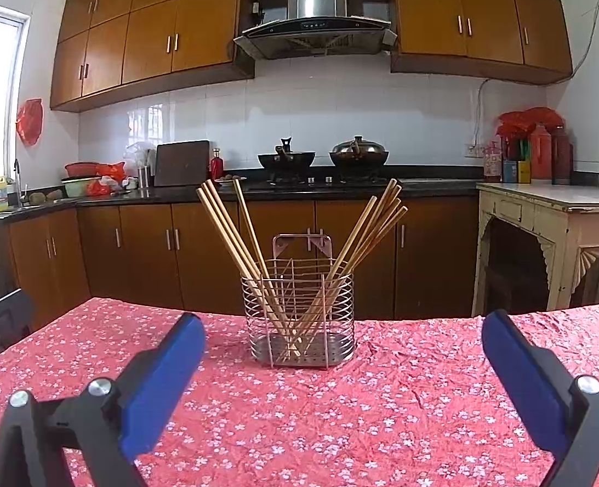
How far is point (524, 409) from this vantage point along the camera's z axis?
7.0 centimetres

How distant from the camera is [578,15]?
41.39 inches

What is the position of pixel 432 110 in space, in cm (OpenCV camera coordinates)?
(79.0, -80.6, 181.4)

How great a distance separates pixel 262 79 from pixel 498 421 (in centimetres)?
211.5

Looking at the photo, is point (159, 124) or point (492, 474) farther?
point (159, 124)

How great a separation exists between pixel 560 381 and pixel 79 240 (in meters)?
2.241

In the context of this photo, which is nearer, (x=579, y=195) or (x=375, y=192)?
(x=579, y=195)

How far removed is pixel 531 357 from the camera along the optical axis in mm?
73

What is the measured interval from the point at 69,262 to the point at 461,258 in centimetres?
216.8

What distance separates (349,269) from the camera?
15.90 inches

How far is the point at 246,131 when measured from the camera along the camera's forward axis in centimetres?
202.9

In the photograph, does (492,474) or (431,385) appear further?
(431,385)

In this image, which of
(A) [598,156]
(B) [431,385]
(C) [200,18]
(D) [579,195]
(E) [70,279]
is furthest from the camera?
(E) [70,279]

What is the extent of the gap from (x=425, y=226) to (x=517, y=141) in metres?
0.910

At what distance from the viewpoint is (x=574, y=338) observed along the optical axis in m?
0.384

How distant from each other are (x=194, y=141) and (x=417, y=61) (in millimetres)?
1449

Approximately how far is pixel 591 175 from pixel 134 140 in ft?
9.647

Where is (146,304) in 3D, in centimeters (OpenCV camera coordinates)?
(-89.8, 35.6, 179.8)

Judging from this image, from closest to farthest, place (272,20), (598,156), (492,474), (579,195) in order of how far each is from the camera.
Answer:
(492,474), (579,195), (598,156), (272,20)

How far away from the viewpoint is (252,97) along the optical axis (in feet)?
6.486

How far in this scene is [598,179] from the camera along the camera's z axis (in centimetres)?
121.5

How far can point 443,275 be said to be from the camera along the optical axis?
1489 millimetres

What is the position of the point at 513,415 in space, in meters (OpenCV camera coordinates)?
(0.221, 0.193, 0.275)
